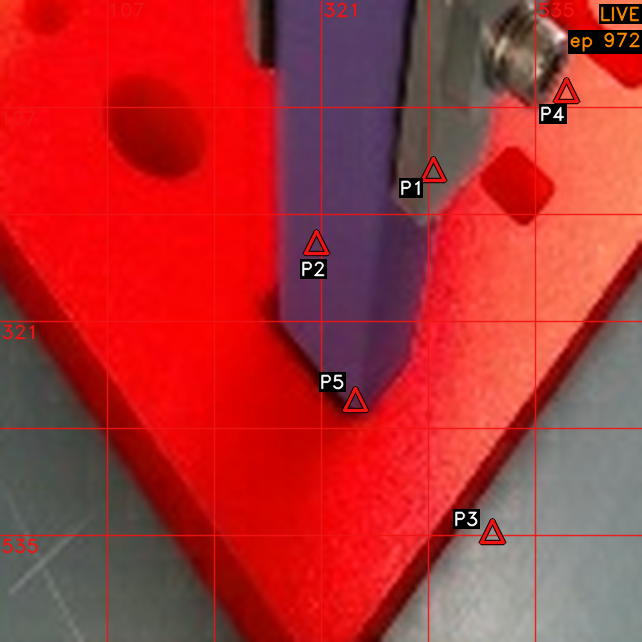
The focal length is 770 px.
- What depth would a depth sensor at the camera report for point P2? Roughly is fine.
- 6 inches
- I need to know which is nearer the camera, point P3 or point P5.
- Point P5
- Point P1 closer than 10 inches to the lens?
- Yes
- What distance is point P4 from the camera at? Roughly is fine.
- 10 inches
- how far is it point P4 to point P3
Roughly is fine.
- 4 inches
